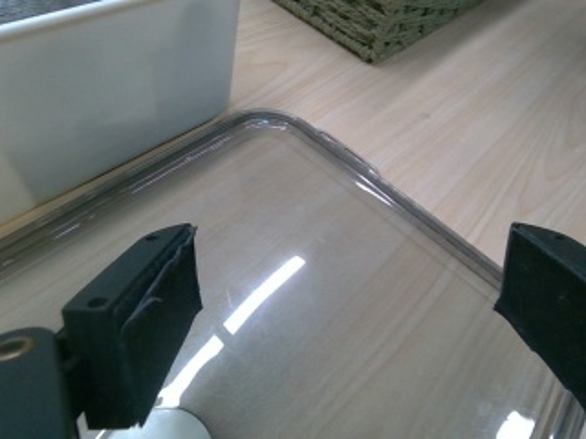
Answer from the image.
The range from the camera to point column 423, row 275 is 17.5 centimetres.
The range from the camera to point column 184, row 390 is 13.6 centimetres.
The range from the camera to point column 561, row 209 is 21.4 centimetres.
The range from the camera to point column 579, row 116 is 27.0 centimetres.
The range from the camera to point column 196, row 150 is 19.7 centimetres.
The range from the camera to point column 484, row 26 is 32.2 centimetres.
